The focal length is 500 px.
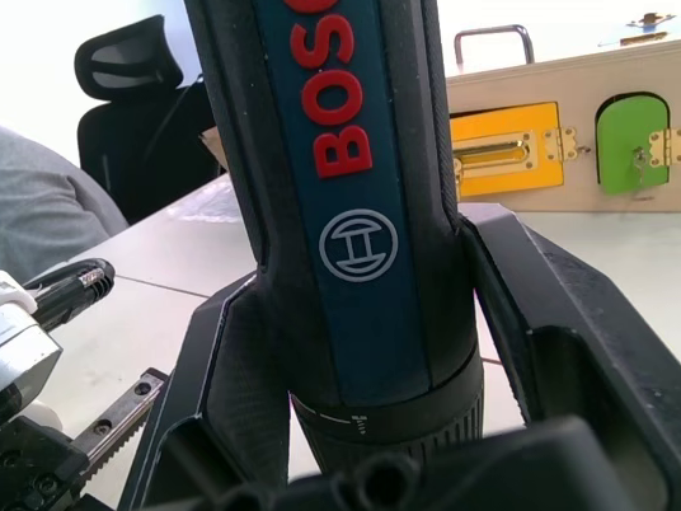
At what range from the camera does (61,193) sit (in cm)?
84.1

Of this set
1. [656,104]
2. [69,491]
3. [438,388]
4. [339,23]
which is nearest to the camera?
[339,23]

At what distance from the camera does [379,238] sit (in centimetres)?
6.9

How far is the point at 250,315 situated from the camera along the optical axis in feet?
0.274

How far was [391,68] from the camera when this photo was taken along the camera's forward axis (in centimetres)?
6.2

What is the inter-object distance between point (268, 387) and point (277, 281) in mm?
19

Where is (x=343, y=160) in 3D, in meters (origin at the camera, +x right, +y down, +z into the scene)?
(0.000, -0.012, 0.065)

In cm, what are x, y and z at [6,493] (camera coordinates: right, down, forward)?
(-8.8, 6.3, 12.7)

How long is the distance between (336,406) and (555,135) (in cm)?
35.7

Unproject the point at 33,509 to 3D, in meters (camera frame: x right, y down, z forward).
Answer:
(-0.081, 0.067, 0.129)

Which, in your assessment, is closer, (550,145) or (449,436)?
(449,436)

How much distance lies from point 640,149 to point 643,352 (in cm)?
35.3

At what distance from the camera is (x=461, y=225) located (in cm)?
8.0

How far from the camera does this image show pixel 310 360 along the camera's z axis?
79 millimetres

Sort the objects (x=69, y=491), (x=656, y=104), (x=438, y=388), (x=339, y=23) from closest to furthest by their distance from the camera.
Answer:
(x=339, y=23) → (x=438, y=388) → (x=69, y=491) → (x=656, y=104)

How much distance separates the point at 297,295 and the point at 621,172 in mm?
364

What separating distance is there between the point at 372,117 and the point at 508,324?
31 millimetres

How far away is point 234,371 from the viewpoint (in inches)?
2.88

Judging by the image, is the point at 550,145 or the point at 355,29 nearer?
the point at 355,29

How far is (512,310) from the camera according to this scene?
0.203 ft

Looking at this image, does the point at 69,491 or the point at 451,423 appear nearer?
the point at 451,423

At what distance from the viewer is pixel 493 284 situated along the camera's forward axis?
67 mm

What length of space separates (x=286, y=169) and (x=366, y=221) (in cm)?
1.3
